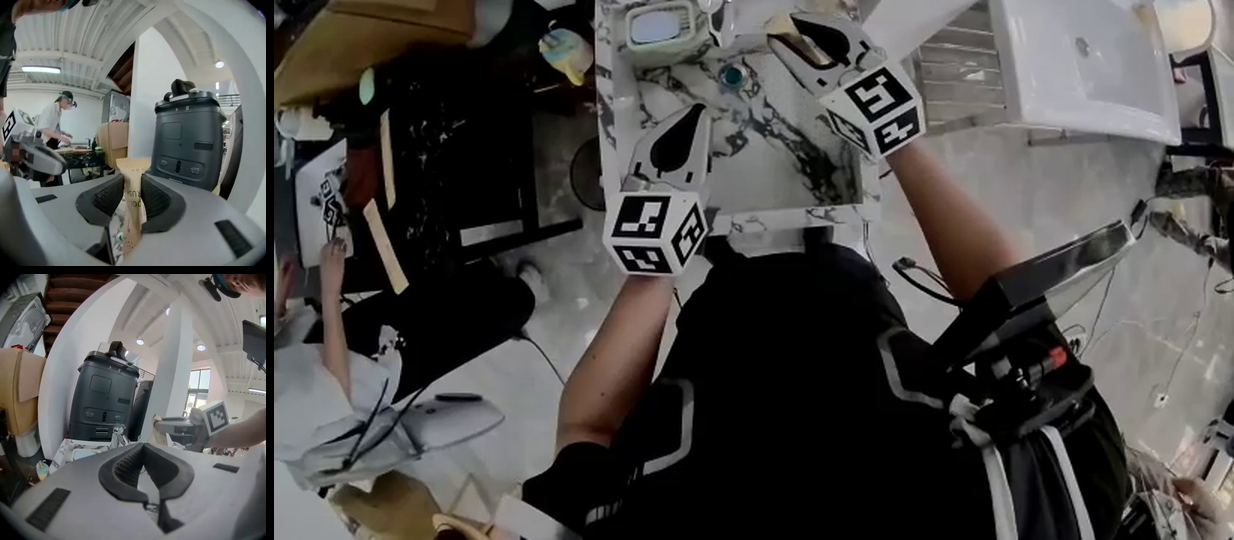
> Can you tell if pixel [200, 376] is closer to the camera than the black machine near [104, 402]?
1: Yes
2: No
2
> From this vantage point, how far off is the white pillar near [177, 372]?
1: 33.1 cm
2: 46.5 cm
2
> Report the depth value at pixel [105, 372].
1: 58.4 cm
2: 83.9 cm
1
> Tell me the distance between the camera and pixel [191, 346].
1: 23.2 cm
2: 47.8 cm
2
> Please give distance of pixel [195, 343] from pixel [170, 397].
1: 624.4 cm
2: 182.7 cm
3: 337.8 cm
4: 1154.4 cm
1
